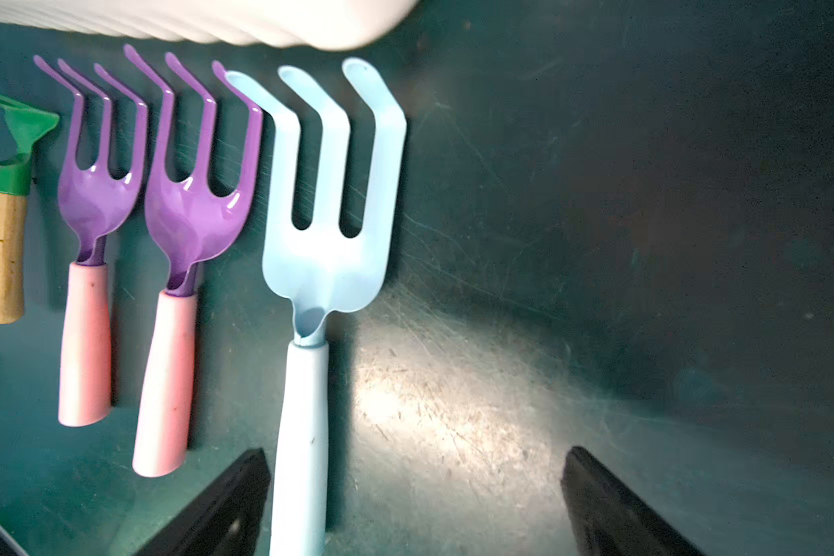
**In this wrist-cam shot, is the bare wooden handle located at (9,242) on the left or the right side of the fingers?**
With the gripper as reference, the bare wooden handle located at (9,242) sits to the left.

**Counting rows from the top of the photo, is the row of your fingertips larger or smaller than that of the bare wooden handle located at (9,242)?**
The row number is larger for the fingertips.

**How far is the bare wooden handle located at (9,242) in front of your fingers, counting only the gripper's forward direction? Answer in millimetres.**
The forward distance from the fingertips along the gripper's pointing direction to the bare wooden handle located at (9,242) is 162 millimetres.

